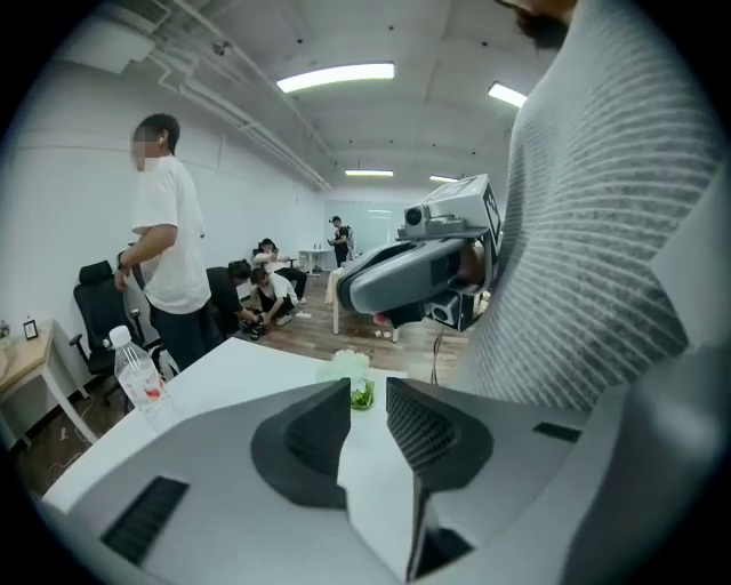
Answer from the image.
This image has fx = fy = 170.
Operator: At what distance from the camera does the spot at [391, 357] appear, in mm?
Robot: About 1712 mm
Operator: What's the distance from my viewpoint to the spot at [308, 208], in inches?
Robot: About 176.9 in
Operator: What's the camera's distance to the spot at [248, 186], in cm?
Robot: About 243.4 cm
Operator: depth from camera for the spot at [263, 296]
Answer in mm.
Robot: About 2293 mm
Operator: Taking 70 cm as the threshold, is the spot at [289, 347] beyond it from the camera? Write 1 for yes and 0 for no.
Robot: 1
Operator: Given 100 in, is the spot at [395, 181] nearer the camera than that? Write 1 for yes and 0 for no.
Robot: 0
